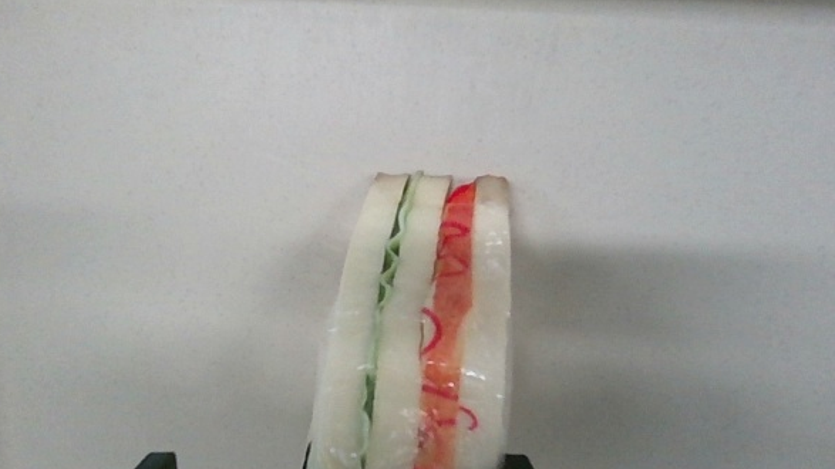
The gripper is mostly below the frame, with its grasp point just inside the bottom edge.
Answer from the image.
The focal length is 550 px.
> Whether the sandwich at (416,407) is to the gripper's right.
yes
